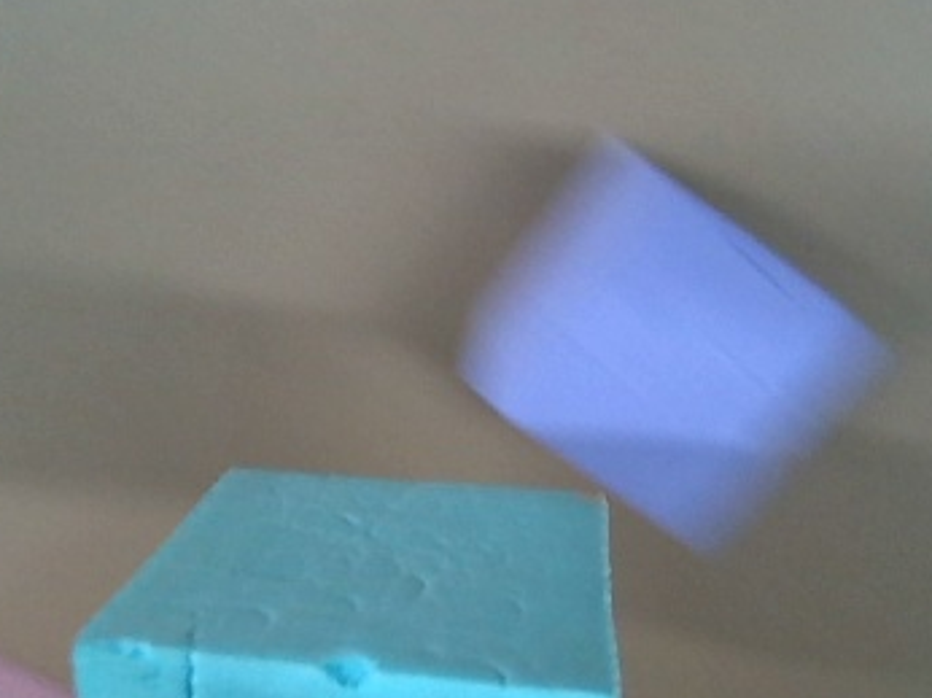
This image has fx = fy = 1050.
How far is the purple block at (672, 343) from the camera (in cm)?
20.6
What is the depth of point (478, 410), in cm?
28.6
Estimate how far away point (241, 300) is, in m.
0.282
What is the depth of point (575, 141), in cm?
26.0
